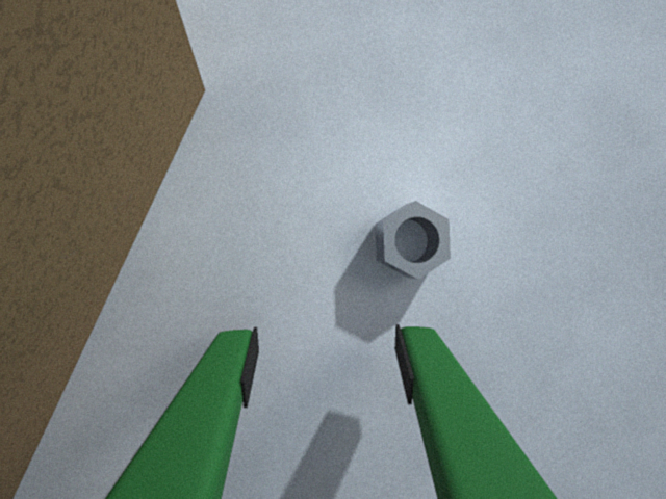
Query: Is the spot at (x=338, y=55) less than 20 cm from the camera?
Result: Yes
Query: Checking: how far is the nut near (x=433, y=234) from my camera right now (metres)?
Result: Somewhere near 0.093 m.
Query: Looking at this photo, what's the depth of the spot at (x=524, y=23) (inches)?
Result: I'd estimate 4.0 in.
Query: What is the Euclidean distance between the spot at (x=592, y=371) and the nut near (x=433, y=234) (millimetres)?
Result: Estimated: 47 mm.
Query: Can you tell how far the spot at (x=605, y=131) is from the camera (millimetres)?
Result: 103 mm.
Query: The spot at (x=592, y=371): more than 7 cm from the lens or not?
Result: Yes
